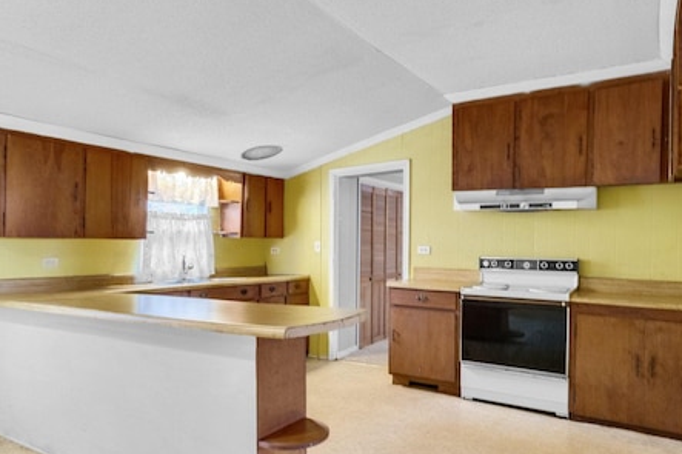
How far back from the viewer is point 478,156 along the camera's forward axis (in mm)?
4072

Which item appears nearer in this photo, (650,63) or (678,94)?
(678,94)

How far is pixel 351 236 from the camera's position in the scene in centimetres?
551

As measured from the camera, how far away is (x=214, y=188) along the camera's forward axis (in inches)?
188

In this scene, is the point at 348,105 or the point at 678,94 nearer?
the point at 678,94

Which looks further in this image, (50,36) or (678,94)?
(678,94)

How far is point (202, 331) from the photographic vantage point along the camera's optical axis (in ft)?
6.86

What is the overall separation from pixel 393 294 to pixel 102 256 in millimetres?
2463

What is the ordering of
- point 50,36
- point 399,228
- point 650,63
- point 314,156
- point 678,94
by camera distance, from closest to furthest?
point 50,36 < point 678,94 < point 650,63 < point 314,156 < point 399,228

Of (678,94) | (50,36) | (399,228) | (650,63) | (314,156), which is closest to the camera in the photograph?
(50,36)

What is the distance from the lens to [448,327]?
3.99m

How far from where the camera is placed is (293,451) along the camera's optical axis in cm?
216

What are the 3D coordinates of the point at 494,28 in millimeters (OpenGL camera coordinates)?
(848, 1109, -2897)

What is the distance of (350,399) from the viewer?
3.86 m

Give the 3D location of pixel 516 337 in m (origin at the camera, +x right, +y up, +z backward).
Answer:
(1.27, -0.82, -3.70)

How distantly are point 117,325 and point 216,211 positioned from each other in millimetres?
2701

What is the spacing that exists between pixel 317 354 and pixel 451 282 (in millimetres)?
1764

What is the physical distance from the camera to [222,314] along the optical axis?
6.87 ft

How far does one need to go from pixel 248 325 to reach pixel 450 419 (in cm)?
221

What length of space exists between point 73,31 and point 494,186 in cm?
308

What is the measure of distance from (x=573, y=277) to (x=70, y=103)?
380cm

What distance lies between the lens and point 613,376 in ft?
11.1

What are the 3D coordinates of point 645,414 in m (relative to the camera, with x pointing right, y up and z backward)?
(1.93, -1.21, -3.30)
